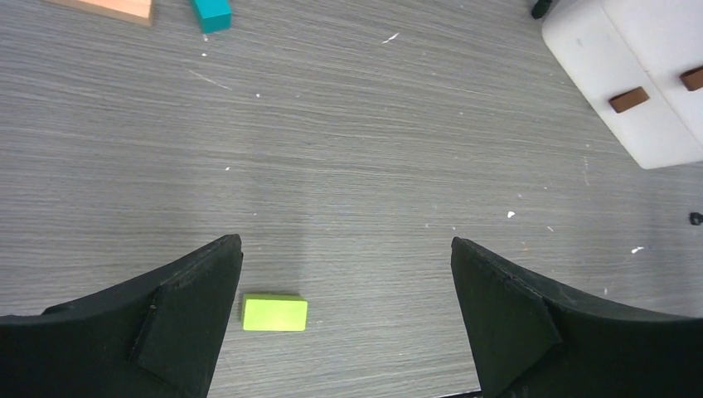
Operator: Distance from the jaw tips to the teal block @ [210, 21] along the approach axis, in cm? Number only.
Robot: 22.4
Operator: The teal block @ [210, 21], left of the hand or right of it?
Robot: left
